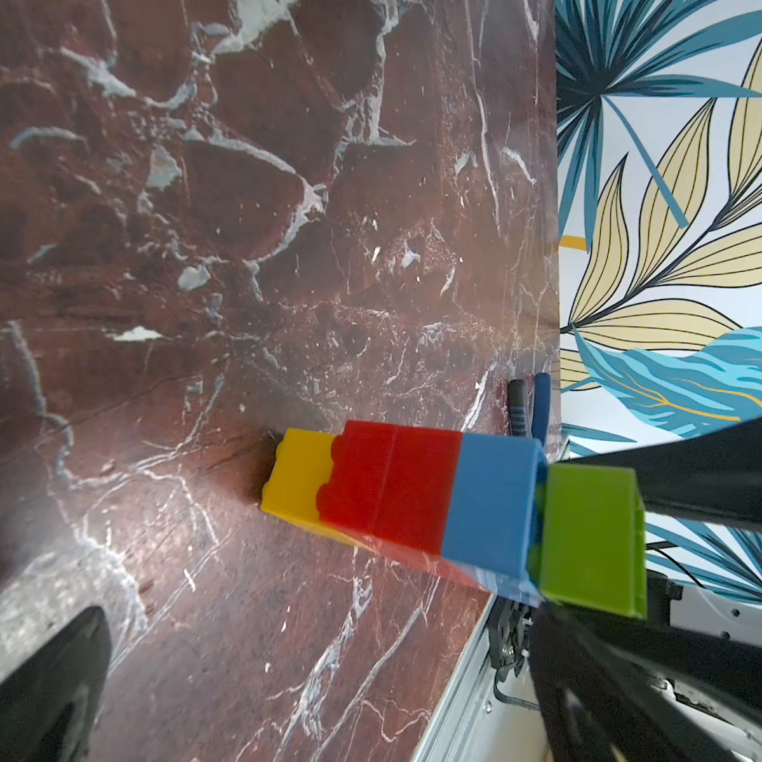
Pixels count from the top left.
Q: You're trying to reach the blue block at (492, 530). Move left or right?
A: Right, as far as I can tell.
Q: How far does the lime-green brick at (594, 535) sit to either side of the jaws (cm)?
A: Best guess: 6.6 centimeters right.
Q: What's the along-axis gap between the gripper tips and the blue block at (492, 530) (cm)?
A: 1.5 centimeters or so.
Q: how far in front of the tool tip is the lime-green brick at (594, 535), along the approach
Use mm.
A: 14 millimeters in the pointing direction.
